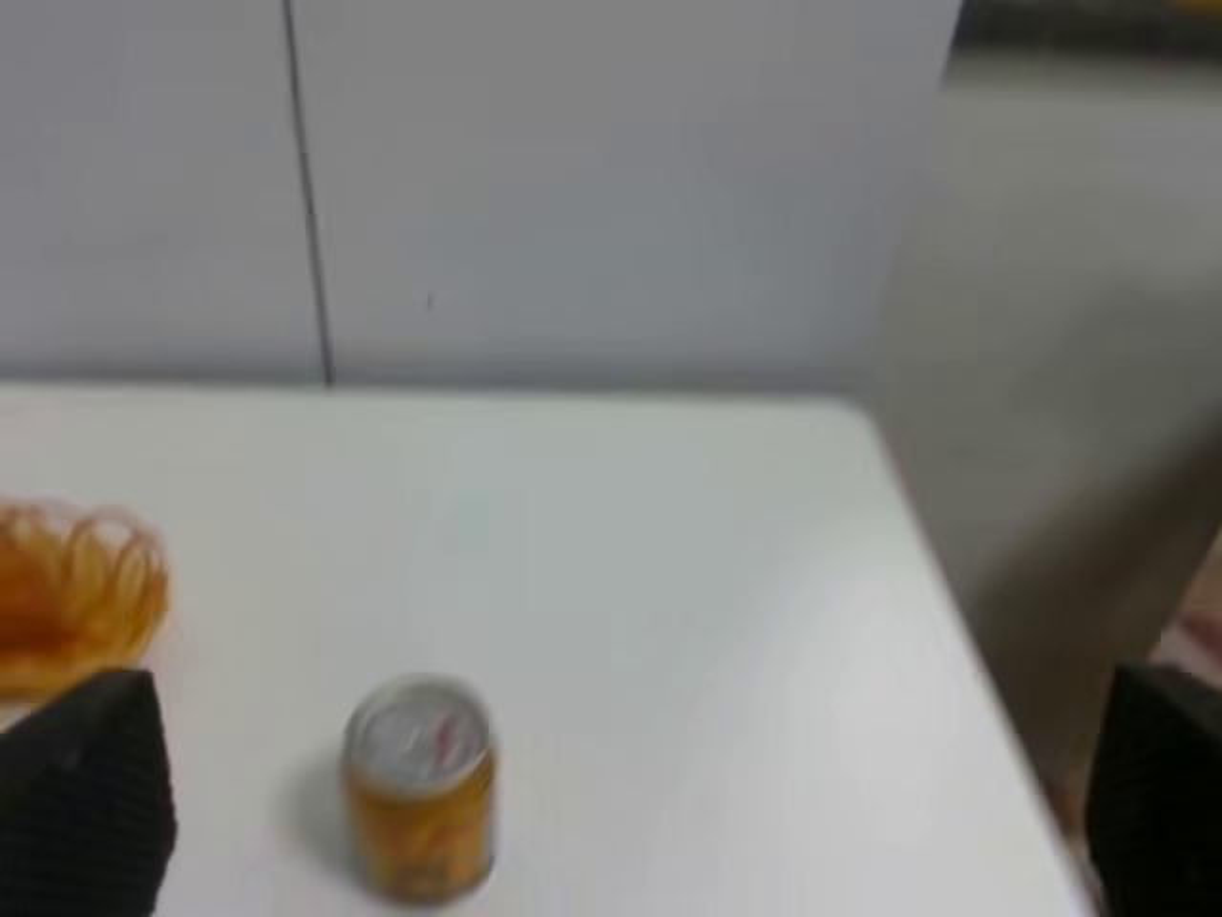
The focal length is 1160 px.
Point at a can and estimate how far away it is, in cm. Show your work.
Pixel: (417, 740)
Edge pixels: (346, 789), (493, 789)
Size in pixels = 493 - 346 = 147 px
Real size ≈ 5.9 cm
Distance = focal length × real size / size in pixels = 1160 × 5.9 / 147 = 46.6 cm
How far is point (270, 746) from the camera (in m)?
0.568
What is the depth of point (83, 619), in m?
0.593
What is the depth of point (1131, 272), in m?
0.989
